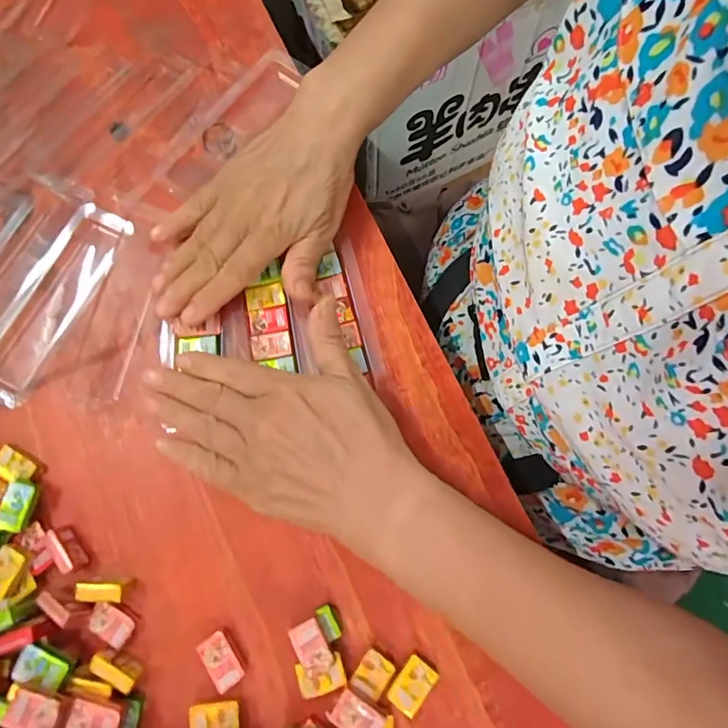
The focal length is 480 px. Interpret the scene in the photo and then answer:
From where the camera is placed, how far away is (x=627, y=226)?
198mm

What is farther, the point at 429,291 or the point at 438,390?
the point at 429,291

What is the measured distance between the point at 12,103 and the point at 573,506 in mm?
504

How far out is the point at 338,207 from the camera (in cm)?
29.0

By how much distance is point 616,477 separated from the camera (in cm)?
23.4

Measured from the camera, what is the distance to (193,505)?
0.978ft

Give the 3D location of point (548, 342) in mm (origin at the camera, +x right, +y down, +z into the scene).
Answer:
(92, -12, 241)

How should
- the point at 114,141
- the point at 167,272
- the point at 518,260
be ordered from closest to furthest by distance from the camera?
the point at 518,260 < the point at 167,272 < the point at 114,141

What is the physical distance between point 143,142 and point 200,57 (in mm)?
83

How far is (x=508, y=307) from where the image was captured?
0.262m

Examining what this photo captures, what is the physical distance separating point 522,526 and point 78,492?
0.863ft

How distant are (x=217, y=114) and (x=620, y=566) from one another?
0.440 metres

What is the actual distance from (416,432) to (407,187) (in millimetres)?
462

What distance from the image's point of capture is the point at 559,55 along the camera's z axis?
8.97 inches

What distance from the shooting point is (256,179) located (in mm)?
280

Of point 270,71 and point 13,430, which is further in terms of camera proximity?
point 270,71

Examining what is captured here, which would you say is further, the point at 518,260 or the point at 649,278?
the point at 518,260

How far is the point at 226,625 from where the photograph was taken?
0.280m

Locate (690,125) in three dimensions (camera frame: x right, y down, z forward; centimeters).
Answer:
(11.7, -8.6, 16.7)

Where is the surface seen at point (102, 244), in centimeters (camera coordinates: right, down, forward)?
(-17.9, -8.3, 31.5)

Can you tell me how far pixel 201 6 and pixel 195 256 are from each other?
9.10 inches

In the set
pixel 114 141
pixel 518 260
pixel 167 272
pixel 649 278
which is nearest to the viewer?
pixel 649 278

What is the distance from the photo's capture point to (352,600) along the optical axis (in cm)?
28.5
